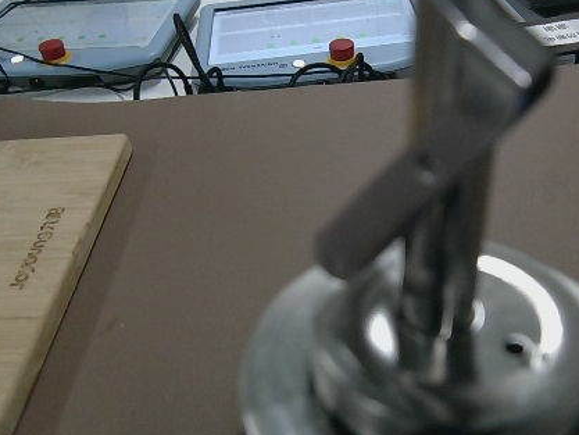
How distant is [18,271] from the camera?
0.382 m

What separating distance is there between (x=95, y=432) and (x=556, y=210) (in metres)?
0.290

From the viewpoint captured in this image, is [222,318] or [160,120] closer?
[222,318]

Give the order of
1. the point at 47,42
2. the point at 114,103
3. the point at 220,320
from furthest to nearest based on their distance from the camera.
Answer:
the point at 47,42, the point at 114,103, the point at 220,320

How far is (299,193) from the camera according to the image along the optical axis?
1.424 ft

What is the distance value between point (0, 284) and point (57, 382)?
73 mm

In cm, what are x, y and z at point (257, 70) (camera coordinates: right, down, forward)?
(-3.5, -16.5, 72.1)

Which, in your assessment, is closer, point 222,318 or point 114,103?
point 222,318

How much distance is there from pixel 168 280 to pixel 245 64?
0.412 meters

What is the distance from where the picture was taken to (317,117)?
0.502m

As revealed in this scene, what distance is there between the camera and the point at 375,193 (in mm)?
183

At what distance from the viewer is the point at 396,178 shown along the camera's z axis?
177 millimetres

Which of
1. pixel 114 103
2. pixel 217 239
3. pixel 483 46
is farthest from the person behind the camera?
pixel 114 103

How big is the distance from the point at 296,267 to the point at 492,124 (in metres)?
0.239

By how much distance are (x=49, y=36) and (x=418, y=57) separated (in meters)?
0.796

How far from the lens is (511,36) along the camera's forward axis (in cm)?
14.6

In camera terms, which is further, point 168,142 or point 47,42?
point 47,42

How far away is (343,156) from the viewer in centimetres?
46.0

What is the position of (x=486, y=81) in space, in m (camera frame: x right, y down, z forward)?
(0.047, -0.032, 0.148)

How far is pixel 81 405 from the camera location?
32.7 cm

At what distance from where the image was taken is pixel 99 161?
0.458m

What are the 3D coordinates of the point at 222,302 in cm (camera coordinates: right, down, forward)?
(-3.7, 4.8, 36.8)

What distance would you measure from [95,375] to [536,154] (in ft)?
1.030
